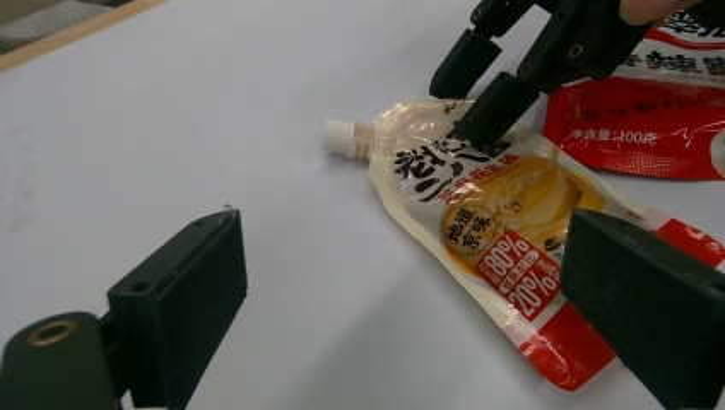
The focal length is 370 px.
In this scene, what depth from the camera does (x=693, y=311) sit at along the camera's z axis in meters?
0.061

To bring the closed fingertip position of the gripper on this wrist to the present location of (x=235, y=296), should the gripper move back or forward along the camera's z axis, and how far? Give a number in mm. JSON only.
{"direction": "back", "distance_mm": 24}

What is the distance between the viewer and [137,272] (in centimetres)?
6.6

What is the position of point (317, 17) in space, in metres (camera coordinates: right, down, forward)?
(-0.038, -0.156, 0.307)

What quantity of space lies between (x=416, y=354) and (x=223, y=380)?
0.077m

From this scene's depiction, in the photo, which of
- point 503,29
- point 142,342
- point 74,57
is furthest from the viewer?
point 74,57

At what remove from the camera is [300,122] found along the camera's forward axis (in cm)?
23.3

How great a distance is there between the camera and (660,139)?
179mm

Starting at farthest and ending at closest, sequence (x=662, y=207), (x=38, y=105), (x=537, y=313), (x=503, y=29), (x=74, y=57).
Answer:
(x=74, y=57) > (x=38, y=105) > (x=503, y=29) > (x=662, y=207) > (x=537, y=313)

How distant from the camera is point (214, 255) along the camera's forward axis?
7.9cm

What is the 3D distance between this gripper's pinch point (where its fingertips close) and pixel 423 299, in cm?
5.8

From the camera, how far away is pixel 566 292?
95mm

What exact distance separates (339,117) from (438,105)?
6.2 cm

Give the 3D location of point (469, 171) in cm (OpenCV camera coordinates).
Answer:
(5.2, -1.6, 18.0)

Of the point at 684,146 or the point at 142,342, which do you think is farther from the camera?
the point at 684,146

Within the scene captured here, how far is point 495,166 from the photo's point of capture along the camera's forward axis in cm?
17.7

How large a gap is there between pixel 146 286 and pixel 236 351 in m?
0.103

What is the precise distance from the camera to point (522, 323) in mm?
142

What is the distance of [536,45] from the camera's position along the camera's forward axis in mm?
157

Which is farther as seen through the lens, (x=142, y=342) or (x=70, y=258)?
(x=70, y=258)

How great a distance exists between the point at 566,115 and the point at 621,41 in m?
0.063

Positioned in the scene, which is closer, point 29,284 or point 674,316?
point 674,316

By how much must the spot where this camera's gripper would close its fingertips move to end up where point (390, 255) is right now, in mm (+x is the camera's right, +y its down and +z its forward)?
(3, 16, 59)

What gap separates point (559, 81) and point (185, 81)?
24.6cm

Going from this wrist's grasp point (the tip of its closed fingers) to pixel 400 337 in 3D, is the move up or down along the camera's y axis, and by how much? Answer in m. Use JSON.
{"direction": "down", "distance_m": 0.046}

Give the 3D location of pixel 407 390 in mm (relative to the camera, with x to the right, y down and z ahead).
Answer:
(17, 69, 138)

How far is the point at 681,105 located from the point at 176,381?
24.0 centimetres
